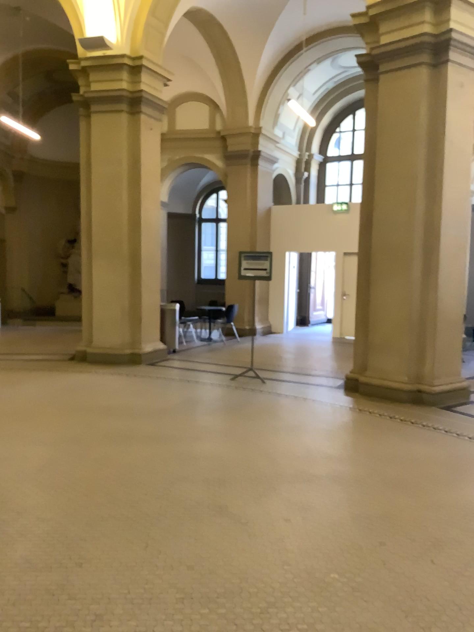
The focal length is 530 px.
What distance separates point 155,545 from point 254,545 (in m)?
0.56

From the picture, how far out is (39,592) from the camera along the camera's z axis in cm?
254

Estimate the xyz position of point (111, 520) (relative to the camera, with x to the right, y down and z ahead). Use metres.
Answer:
(-0.76, 1.30, 3.25)

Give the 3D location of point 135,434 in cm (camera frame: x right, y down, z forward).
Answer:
(-91, 114, 482)

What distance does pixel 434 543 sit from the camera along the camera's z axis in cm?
308

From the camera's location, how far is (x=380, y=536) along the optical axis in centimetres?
315

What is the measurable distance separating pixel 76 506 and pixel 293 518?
1398mm

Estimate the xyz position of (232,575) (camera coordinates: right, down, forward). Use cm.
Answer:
(-2, 136, 272)

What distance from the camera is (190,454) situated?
439cm

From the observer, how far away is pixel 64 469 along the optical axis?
4.02 metres

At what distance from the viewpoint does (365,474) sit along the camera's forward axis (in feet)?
13.4

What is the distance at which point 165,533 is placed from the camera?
312 cm

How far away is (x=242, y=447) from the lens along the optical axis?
4602 mm

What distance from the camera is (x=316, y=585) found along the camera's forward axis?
265cm
